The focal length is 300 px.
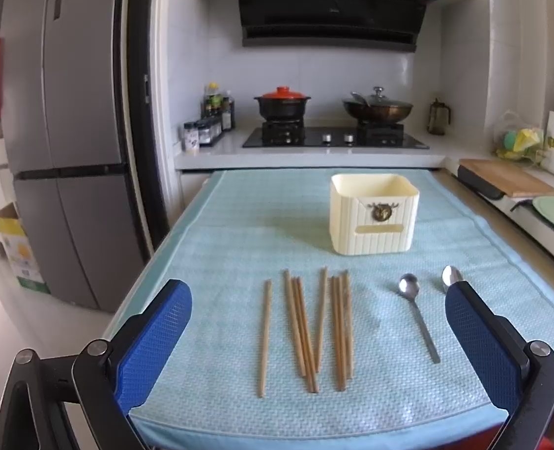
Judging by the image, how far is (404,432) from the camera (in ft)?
0.855

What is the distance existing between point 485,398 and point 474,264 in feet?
1.048

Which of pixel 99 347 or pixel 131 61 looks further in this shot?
pixel 131 61

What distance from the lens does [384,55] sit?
4.377ft

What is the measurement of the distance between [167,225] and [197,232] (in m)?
0.493

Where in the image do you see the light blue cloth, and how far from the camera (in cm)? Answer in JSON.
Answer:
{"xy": [270, 235], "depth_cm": 66.8}

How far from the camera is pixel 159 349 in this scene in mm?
91

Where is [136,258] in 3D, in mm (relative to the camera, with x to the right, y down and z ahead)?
(-611, 154, 1213)

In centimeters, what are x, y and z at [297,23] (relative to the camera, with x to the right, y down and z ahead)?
(6.8, -93.5, 119.0)

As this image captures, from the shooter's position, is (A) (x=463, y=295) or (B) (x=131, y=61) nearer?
(A) (x=463, y=295)

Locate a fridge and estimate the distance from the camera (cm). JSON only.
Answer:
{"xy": [69, 166], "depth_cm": 105.4}

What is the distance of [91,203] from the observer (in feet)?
3.661

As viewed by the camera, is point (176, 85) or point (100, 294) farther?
point (100, 294)

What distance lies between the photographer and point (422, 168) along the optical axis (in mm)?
1031

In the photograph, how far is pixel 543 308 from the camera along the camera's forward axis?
0.361m

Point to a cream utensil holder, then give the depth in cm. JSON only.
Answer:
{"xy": [374, 213], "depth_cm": 53.2}

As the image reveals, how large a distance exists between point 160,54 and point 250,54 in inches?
26.40

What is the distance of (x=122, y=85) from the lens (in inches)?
35.02

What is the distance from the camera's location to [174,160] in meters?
1.070

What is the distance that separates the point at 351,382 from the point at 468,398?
15.1 cm
